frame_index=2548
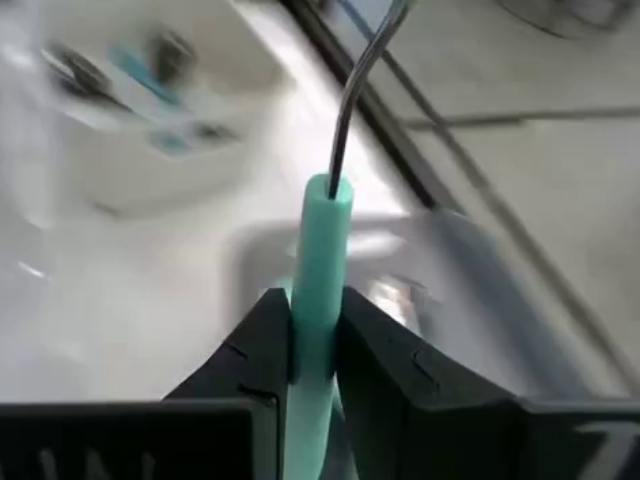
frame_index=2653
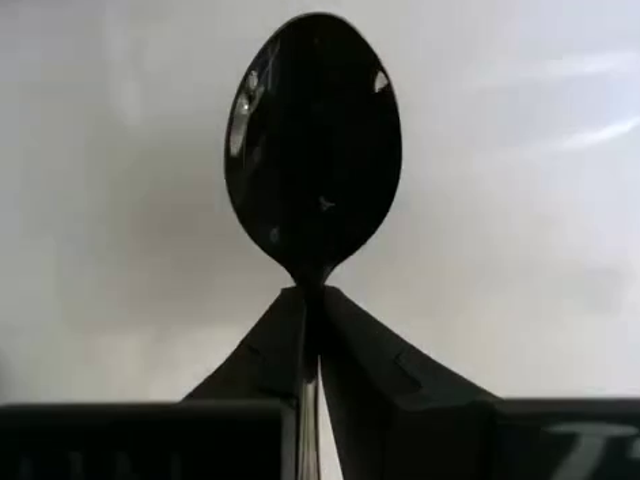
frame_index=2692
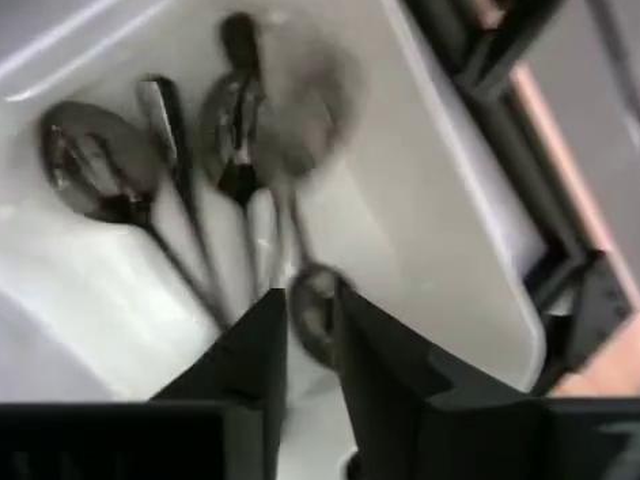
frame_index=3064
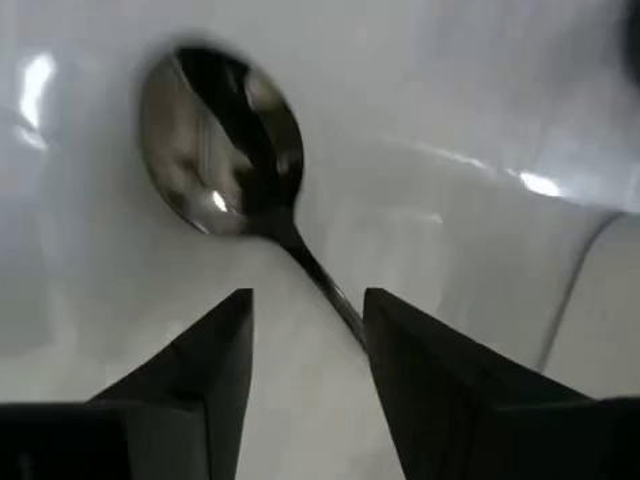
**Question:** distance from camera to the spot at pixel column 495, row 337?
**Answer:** 0.2 metres.

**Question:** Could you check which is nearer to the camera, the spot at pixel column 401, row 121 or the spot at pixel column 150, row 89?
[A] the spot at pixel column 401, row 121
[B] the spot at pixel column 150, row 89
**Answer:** B

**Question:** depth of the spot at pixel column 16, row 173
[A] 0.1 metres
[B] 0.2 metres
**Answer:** A

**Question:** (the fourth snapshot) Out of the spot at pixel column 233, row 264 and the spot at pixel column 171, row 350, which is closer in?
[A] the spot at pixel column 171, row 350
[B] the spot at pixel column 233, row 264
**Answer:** A

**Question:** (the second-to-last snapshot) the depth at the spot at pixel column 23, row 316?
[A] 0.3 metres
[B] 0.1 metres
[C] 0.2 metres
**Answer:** C

